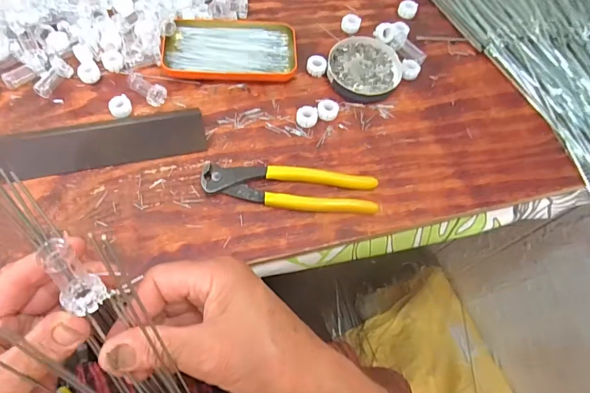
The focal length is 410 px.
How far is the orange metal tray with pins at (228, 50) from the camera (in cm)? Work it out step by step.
Opposite edges: (160, 47), (297, 52)
True span parallel to the image plane ≈ 15.5 cm
Span in the image = √((297 − 160)² + (52 − 47)²) = 137 px
Depth = focal length × true span ÷ span in the image = 410 × 15.5 ÷ 137 = 46.4 cm
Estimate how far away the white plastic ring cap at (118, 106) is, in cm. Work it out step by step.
Opposite edges: (121, 94), (121, 118)
True span parallel to the image plane ≈ 2.5 cm
Span in the image = 118 − 94 = 24 px
Depth = focal length × true span ÷ span in the image = 410 × 2.5 ÷ 24 = 42.7 cm
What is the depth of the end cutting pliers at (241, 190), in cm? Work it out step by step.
Opposite edges: (201, 187), (376, 203)
True span parallel to the image plane ≈ 16.8 cm
Span in the image = √((376 − 201)² + (203 − 187)²) = 176 px
Depth = focal length × true span ÷ span in the image = 410 × 16.8 ÷ 176 = 39.1 cm
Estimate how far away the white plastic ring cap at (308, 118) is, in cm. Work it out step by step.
Opposite edges: (307, 105), (307, 128)
True span parallel to the image plane ≈ 2.5 cm
Span in the image = 128 − 105 = 23 px
Depth = focal length × true span ÷ span in the image = 410 × 2.5 ÷ 23 = 44.6 cm
